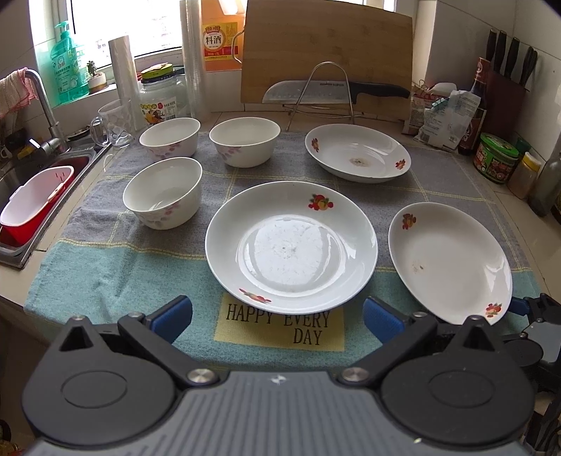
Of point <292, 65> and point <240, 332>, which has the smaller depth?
point <240, 332>

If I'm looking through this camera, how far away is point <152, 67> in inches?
17.5

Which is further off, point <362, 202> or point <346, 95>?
point <346, 95>

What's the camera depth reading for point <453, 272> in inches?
10.6

